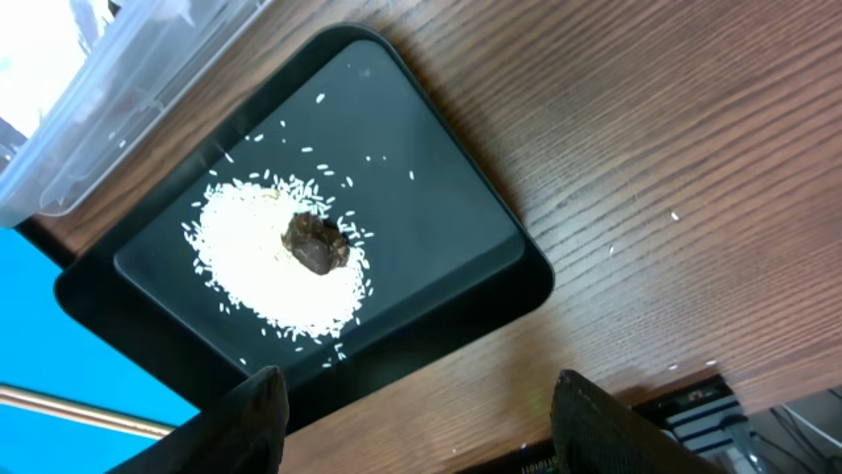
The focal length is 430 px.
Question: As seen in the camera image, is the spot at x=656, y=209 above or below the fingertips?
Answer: The spot at x=656, y=209 appears above the fingertips in the camera image.

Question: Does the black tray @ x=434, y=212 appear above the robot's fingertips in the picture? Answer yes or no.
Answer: Yes.

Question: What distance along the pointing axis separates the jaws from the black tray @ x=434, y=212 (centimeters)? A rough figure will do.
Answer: Looks like 18 centimeters.

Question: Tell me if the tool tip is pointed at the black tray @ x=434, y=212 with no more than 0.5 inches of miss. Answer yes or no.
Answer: no

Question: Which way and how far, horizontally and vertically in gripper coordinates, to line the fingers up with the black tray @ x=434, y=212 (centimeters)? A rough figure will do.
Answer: Go 1 centimeter right and 3 centimeters down.

